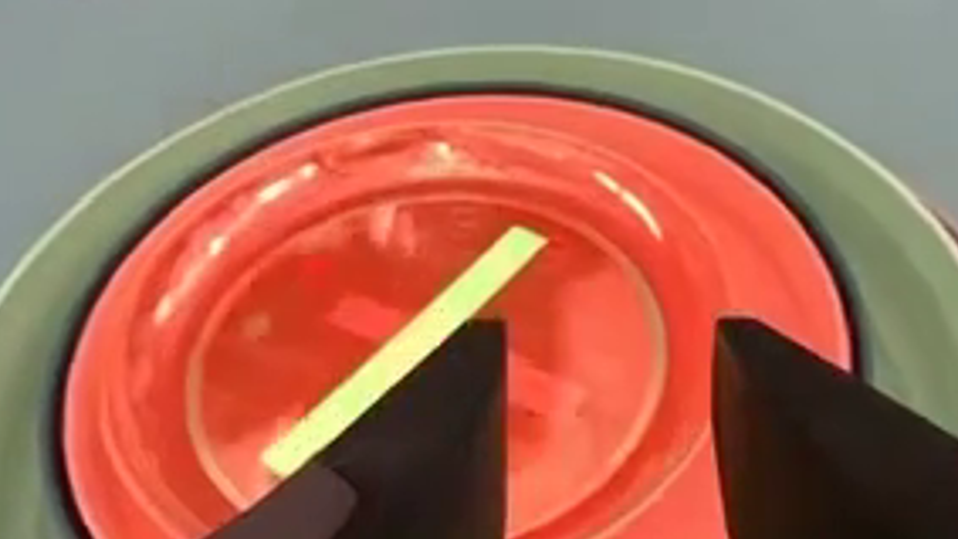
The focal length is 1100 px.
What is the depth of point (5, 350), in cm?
27.8
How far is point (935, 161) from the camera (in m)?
0.365
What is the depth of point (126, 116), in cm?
41.6
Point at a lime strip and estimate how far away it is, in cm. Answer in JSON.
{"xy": [468, 293], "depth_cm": 30.2}
